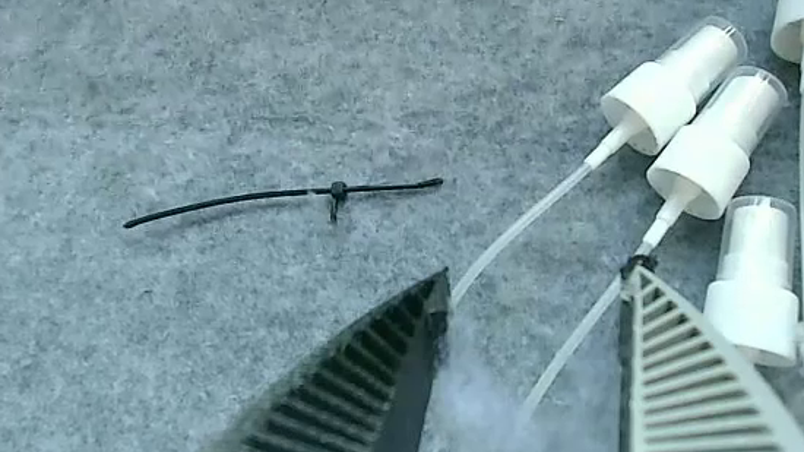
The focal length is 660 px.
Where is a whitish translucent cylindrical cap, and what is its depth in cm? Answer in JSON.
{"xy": [749, 100], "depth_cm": 18.4}
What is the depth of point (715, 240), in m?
0.187
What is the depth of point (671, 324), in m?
0.113
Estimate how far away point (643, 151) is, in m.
0.197
